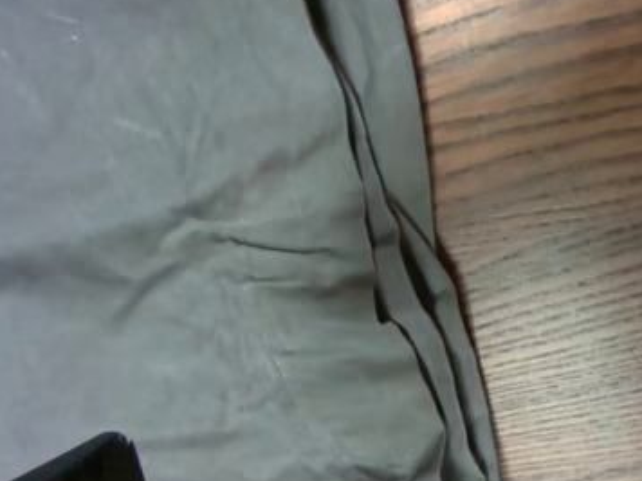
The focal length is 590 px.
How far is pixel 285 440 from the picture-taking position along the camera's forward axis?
0.777 ft

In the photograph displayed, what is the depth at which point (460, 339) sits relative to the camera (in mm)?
189

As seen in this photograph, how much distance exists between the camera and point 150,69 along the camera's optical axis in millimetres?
189

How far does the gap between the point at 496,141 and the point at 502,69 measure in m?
0.020

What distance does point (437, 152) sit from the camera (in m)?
0.167

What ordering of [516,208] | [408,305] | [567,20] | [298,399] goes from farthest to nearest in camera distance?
[298,399], [408,305], [516,208], [567,20]

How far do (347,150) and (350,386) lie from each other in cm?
8.8

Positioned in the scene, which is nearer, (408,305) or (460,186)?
(460,186)

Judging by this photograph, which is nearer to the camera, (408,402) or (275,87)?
(275,87)

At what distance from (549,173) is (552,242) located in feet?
0.070

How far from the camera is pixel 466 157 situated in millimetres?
164

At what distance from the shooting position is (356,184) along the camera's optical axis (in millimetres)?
179

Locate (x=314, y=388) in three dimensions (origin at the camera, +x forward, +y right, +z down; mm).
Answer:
(220, -2, 55)

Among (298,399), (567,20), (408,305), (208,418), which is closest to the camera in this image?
(567,20)

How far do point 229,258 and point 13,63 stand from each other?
92 millimetres

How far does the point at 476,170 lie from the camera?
0.164m

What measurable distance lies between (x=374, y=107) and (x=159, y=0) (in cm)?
7.0

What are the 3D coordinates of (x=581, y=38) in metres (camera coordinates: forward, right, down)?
(0.140, 0.066, -0.051)

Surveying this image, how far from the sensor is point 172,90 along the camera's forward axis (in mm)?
189

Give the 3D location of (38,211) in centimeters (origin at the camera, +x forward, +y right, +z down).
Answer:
(22.9, -10.1, -1.0)

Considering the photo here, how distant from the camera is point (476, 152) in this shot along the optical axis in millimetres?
162

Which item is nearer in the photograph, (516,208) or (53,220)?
(516,208)

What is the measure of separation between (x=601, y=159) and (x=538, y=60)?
0.032 m
